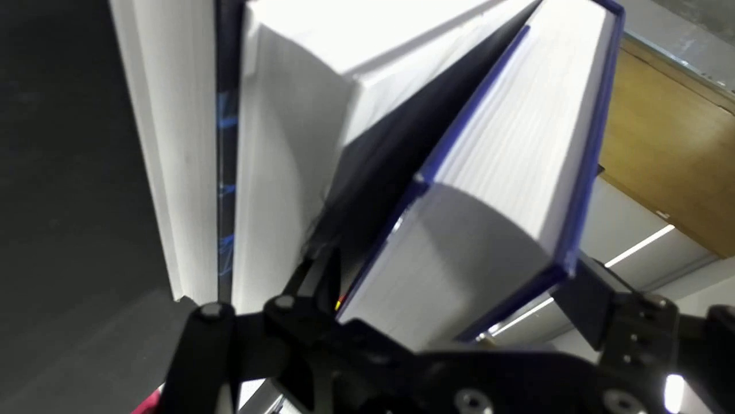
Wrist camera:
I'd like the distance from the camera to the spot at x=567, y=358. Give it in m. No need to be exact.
That's 0.10 m.
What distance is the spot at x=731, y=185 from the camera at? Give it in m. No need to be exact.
Roughly 2.59 m.
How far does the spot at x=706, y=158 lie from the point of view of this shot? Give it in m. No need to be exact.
Looks like 2.60 m.
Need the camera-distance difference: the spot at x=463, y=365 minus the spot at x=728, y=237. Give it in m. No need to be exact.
My estimate is -2.68 m.
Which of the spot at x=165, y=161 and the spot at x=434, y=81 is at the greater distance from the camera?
The spot at x=165, y=161, by depth.
